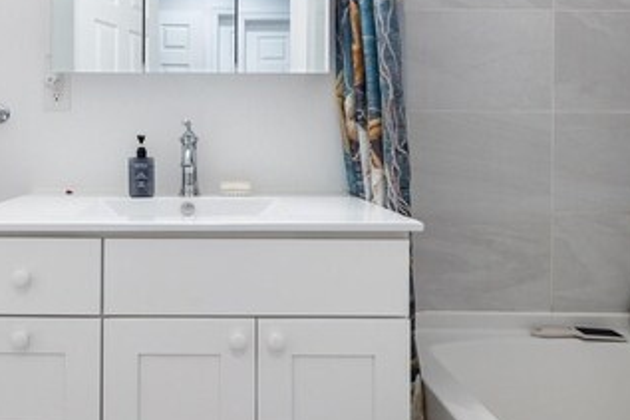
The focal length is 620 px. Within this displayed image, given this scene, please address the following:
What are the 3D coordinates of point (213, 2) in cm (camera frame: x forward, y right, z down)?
(166, -28, -57)

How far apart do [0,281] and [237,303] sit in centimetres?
48

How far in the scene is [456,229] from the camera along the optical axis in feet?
6.25

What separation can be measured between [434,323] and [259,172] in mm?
657

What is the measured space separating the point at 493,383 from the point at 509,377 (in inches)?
1.9

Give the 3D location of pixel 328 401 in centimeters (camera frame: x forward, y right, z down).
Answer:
(132, 2, 38)

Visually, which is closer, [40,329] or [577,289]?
[40,329]

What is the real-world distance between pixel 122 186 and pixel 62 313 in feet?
2.00

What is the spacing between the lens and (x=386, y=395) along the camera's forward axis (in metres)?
1.33

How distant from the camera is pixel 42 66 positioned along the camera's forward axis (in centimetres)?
168

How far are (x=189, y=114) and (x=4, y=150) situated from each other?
0.55 metres

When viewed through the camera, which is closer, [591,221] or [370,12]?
[370,12]

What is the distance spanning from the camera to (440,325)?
191 centimetres

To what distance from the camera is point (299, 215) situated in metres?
1.41

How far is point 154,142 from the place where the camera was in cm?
177

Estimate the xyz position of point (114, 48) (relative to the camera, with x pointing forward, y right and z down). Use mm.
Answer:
(1628, -555, -444)

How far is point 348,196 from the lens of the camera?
5.91 feet

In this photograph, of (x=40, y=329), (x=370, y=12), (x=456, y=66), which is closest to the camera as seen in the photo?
(x=40, y=329)

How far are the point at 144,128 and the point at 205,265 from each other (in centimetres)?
66

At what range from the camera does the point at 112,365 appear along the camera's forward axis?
4.07 feet

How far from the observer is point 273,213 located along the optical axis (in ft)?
4.89

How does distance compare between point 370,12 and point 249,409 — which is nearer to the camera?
point 249,409

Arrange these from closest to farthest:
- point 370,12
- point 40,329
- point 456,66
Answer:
point 40,329
point 370,12
point 456,66
